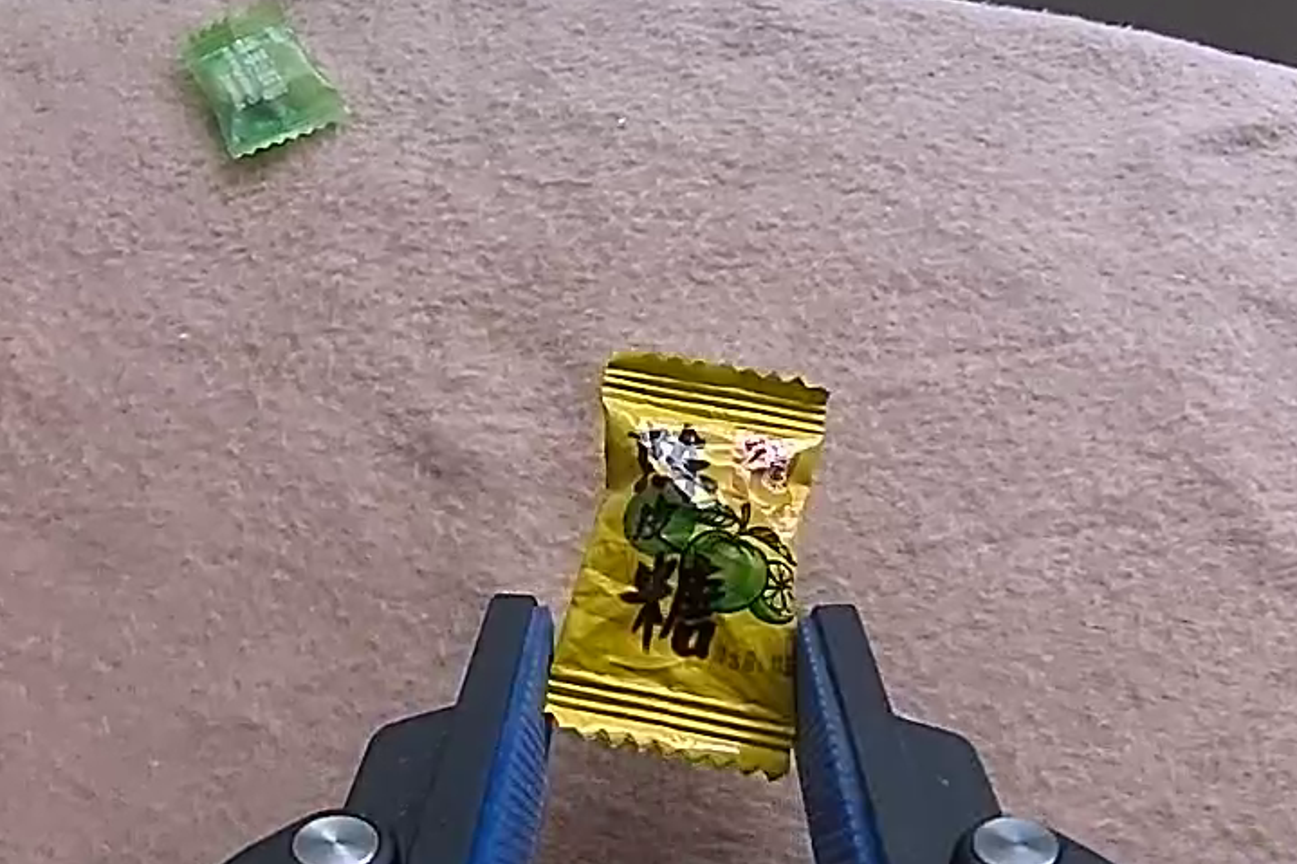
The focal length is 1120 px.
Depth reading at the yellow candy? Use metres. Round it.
Around 0.12 m
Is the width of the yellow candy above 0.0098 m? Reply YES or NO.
YES
